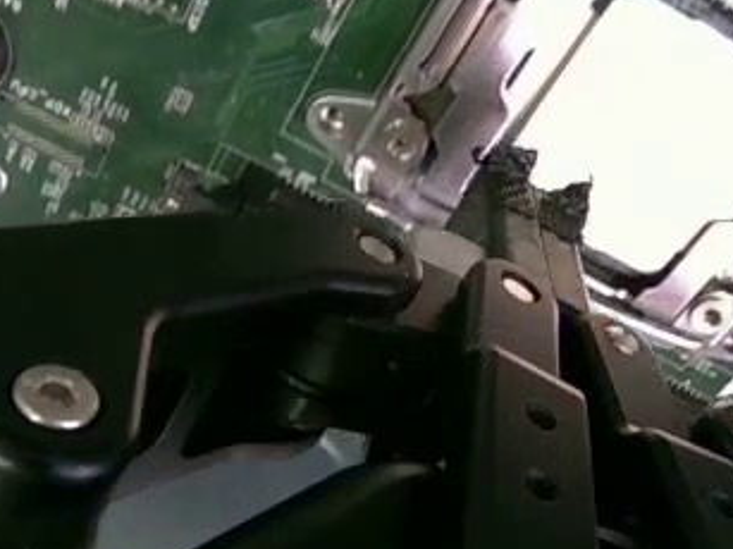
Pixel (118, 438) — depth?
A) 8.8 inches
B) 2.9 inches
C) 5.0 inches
B
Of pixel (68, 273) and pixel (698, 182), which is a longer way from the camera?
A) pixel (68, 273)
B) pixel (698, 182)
B
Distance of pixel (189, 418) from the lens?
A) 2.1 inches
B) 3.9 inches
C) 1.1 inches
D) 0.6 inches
B
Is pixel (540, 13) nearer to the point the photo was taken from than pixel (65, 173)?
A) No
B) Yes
B
